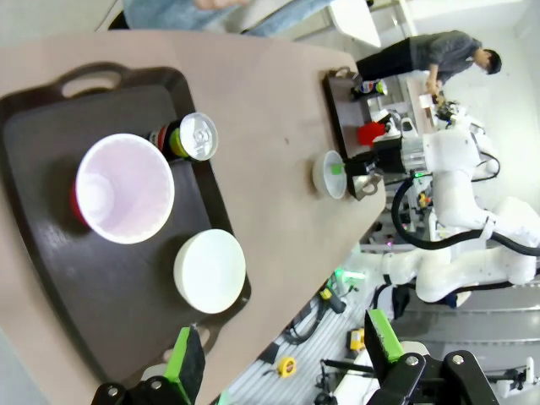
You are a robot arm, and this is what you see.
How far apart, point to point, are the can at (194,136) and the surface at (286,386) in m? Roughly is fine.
0.81
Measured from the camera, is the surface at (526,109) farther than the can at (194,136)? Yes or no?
Yes
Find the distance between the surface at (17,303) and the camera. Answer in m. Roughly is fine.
0.23
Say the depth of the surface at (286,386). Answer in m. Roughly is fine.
0.82
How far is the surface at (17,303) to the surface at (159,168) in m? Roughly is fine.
0.22
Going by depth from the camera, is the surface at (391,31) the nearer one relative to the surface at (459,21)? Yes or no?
No
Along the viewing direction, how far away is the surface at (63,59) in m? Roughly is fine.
0.29
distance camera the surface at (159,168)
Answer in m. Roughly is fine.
0.29
